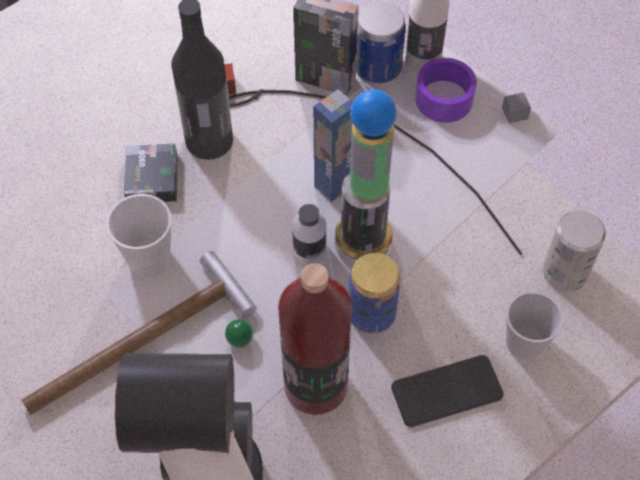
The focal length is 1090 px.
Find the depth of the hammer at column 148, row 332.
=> About 5.0 feet.
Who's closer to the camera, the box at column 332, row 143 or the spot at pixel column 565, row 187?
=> The box at column 332, row 143.
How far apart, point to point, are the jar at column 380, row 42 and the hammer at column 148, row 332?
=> About 1.9 feet.
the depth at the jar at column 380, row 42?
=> About 5.5 feet.
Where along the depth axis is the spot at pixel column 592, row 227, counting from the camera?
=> About 4.9 feet.
